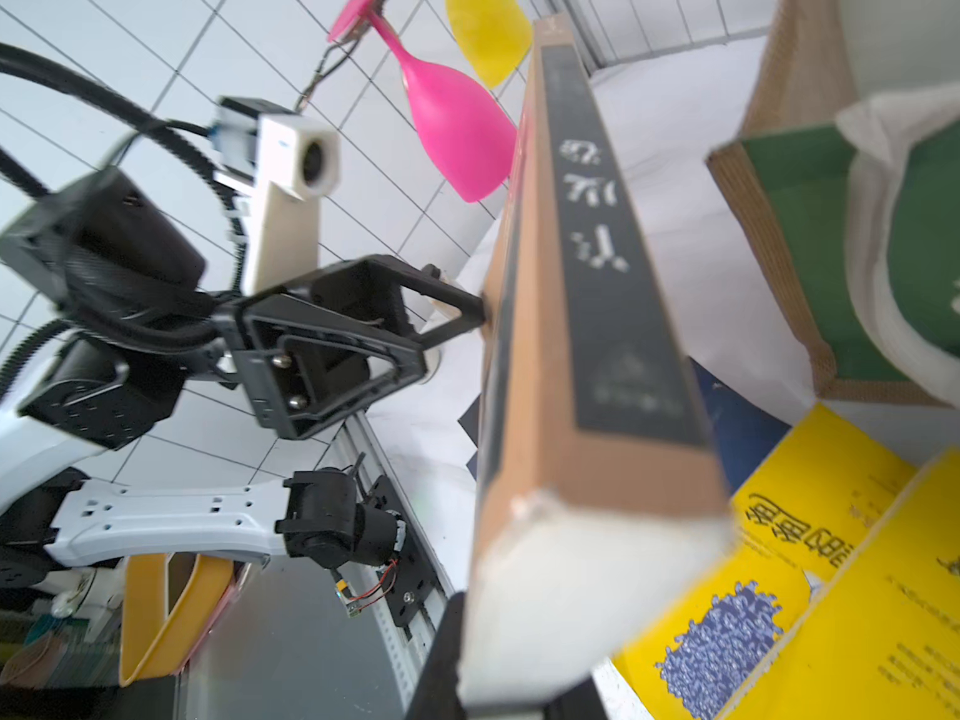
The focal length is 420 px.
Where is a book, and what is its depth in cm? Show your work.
Location: (819, 493)
Edge pixels: (646, 707), (864, 434)
Span in pixels = sqrt((864 - 646)^2 + (707 - 434)^2) = 349 px
Actual span: about 20.7 cm
Distance from the camera = focal length * actual span / span in pixels = 420 * 20.7 / 349 = 24.9 cm
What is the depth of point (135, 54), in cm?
48.1
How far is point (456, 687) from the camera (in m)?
0.066
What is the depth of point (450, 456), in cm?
55.5
